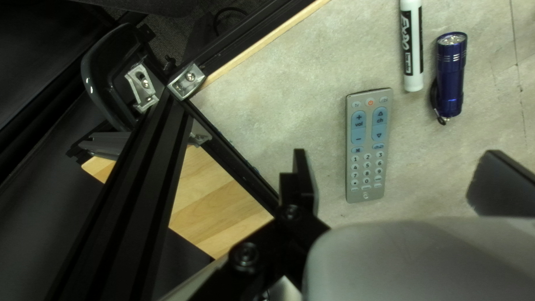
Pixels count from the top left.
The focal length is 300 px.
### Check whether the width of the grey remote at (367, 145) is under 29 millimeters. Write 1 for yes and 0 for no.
0

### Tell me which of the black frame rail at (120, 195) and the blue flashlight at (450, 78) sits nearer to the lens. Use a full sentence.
Comparing the black frame rail at (120, 195) and the blue flashlight at (450, 78), the smaller distance from the camera belongs to the black frame rail.

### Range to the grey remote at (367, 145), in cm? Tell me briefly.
The grey remote at (367, 145) sits 33 centimeters from the camera.

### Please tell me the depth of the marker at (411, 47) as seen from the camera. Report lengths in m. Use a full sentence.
The z-distance from the camera to the marker at (411, 47) is 0.28 meters.

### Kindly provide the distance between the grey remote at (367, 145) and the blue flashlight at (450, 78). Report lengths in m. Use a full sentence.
The blue flashlight at (450, 78) lies at a distance from the grey remote at (367, 145) of about 0.10 meters.

